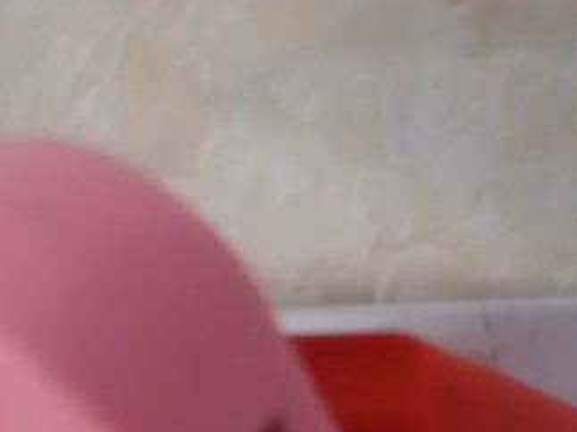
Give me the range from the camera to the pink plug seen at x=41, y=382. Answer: 46 mm
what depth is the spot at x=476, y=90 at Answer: 205 mm
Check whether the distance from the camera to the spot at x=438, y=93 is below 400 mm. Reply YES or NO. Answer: YES
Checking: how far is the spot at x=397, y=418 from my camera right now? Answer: 86 mm
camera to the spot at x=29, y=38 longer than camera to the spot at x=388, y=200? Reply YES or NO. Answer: YES
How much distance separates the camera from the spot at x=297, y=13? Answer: 252 mm
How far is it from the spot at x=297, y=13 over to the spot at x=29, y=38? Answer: 134 mm
